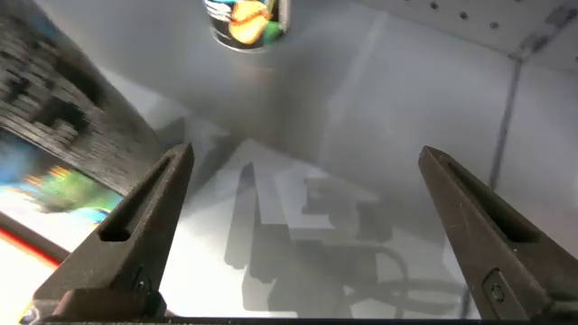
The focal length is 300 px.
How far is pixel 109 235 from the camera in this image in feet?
0.267

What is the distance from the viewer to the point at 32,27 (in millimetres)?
85

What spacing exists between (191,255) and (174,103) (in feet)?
0.388

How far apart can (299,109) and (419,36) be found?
13.0 cm

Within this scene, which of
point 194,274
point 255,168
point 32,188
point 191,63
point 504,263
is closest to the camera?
point 504,263

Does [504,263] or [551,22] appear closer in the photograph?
[504,263]

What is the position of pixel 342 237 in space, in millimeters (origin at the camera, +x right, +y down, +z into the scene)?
(35, 49, 191)

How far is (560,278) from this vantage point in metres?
0.068

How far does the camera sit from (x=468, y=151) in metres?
0.218

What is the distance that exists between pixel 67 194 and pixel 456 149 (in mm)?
236

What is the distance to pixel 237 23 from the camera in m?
0.224

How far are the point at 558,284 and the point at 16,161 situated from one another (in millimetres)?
149

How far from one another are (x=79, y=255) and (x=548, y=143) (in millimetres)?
290

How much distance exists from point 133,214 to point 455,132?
0.223 metres

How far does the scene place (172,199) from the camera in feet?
0.344

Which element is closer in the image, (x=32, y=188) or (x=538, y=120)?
(x=32, y=188)

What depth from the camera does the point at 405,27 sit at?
0.261m

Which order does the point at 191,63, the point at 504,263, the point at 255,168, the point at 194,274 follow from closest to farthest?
the point at 504,263 < the point at 194,274 < the point at 255,168 < the point at 191,63

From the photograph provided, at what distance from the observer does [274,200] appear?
200 millimetres

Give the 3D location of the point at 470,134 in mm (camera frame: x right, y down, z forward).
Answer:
(139, -20, 224)

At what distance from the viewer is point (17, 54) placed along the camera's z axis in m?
0.081

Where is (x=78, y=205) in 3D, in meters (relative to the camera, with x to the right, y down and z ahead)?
(-0.090, 0.019, 0.128)
